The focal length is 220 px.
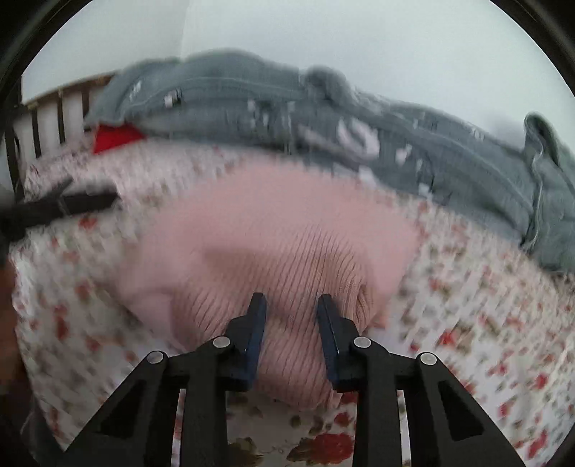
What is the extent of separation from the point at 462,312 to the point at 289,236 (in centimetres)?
17.8

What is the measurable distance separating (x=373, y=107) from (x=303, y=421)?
1.834 feet

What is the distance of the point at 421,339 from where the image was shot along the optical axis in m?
0.135

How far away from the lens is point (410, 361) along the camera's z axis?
0.066m

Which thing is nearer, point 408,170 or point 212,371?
point 212,371

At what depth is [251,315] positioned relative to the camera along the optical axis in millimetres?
95

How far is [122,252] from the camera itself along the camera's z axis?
17.7 cm

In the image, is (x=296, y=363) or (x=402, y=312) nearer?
(x=296, y=363)

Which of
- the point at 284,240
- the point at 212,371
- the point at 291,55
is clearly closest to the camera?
the point at 212,371

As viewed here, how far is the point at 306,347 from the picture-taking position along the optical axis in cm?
9.8

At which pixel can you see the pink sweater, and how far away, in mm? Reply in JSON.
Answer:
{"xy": [273, 244], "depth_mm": 146}

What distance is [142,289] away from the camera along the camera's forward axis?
0.114 m

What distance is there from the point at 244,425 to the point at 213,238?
0.121 meters

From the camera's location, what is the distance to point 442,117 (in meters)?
0.458

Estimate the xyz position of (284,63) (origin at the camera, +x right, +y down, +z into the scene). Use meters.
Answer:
(-0.027, -0.672, 0.614)

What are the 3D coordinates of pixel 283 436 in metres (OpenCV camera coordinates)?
(-0.005, 0.098, 0.083)

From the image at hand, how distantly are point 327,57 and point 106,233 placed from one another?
803 mm

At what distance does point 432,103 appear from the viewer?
50.2 centimetres
